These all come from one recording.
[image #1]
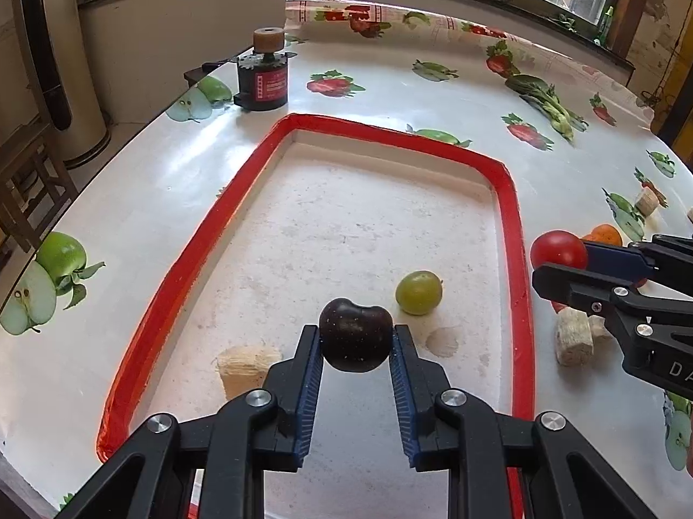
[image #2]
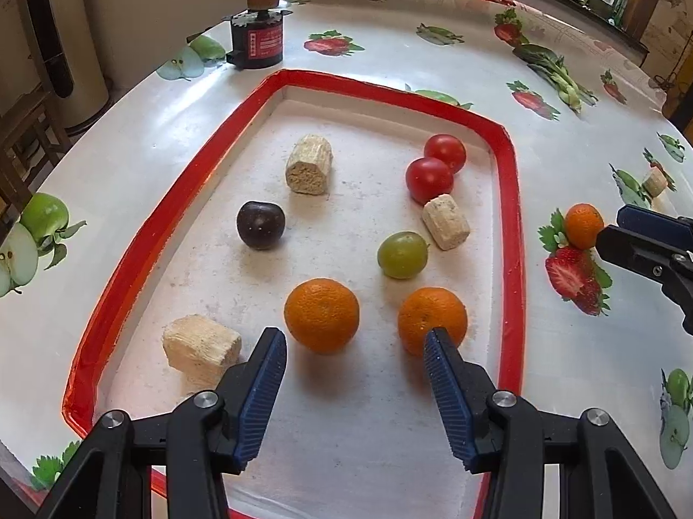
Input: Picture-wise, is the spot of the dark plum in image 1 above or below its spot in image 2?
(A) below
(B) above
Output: A
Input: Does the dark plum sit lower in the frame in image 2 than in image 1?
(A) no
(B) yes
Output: A
